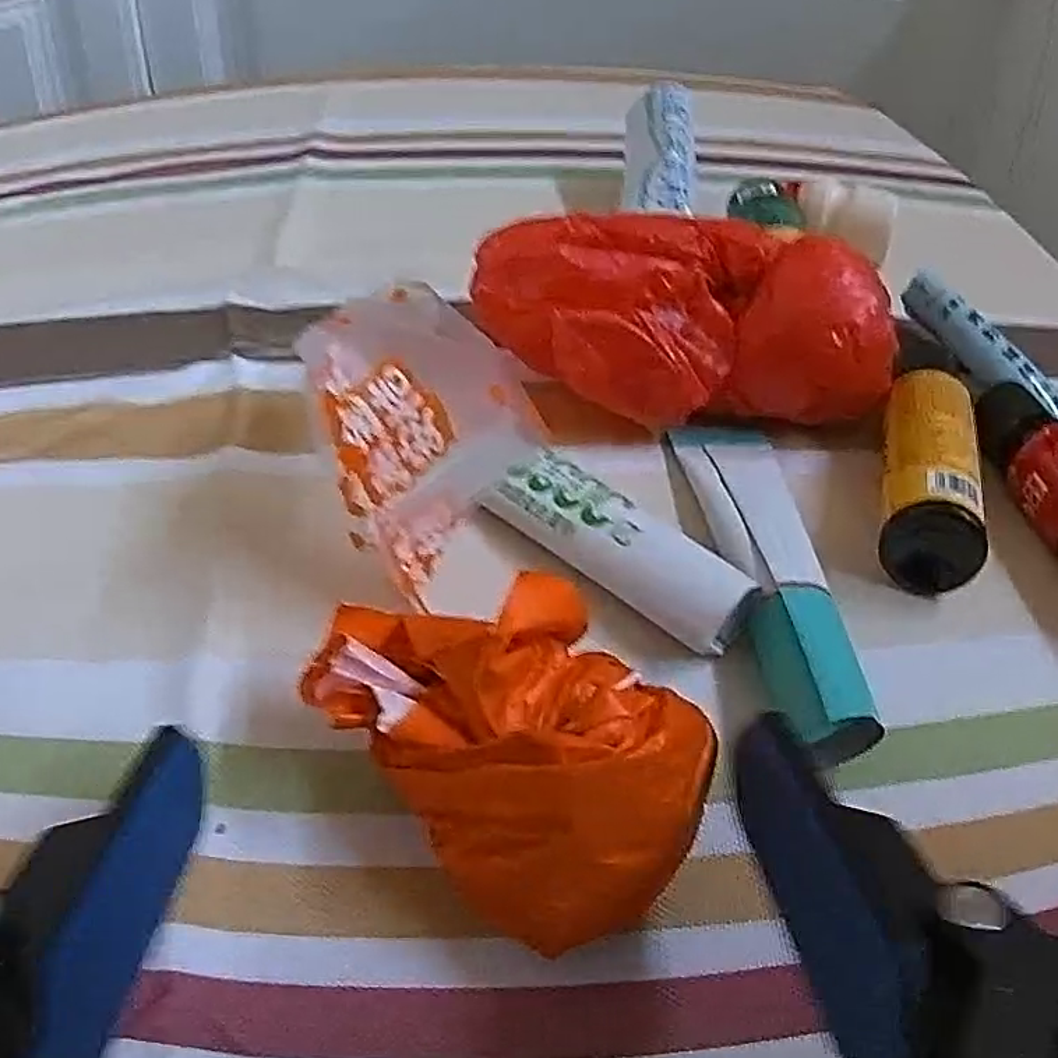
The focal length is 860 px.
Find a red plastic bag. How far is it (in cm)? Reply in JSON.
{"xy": [660, 320], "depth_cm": 17.8}
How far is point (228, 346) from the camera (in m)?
0.22
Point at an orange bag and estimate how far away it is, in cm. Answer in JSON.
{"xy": [552, 779], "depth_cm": 10.0}
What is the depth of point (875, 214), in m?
0.24
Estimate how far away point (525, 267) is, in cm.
18.1
